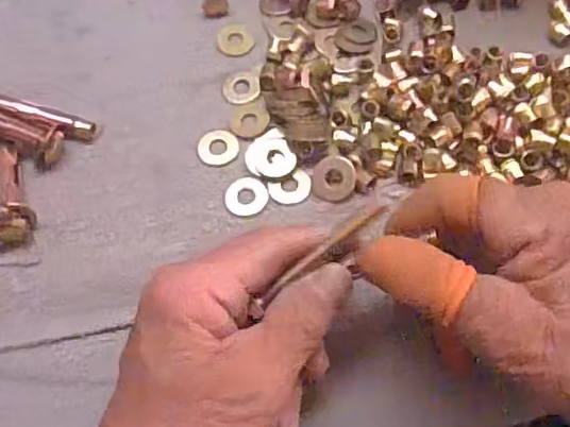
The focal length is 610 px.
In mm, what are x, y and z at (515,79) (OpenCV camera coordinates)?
(116, -68, 305)

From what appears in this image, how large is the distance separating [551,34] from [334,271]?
0.646ft

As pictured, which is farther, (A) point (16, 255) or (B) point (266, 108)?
(B) point (266, 108)

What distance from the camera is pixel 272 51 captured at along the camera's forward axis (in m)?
0.321

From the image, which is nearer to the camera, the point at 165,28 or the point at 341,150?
the point at 341,150

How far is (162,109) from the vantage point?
0.314 metres

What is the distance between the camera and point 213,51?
328mm

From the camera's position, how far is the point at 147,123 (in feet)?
1.019

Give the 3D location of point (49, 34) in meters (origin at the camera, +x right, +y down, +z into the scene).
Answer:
(-0.130, -0.099, 0.336)

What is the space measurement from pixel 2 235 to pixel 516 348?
0.223m

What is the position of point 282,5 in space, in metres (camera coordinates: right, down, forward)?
(-0.001, -0.116, 0.339)

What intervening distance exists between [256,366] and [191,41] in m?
0.200

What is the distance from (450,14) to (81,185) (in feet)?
0.704

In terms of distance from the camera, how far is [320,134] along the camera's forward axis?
29.8 cm

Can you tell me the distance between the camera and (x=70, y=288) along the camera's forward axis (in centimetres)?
26.7

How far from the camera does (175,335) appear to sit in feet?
0.648

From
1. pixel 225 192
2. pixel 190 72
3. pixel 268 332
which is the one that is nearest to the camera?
pixel 268 332

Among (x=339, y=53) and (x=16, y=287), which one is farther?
(x=339, y=53)

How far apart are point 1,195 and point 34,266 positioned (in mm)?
39

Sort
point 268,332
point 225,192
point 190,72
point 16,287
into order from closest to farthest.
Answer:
1. point 268,332
2. point 16,287
3. point 225,192
4. point 190,72

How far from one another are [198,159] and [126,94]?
0.185 feet

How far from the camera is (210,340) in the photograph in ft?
0.655

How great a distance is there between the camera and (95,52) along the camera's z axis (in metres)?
0.331
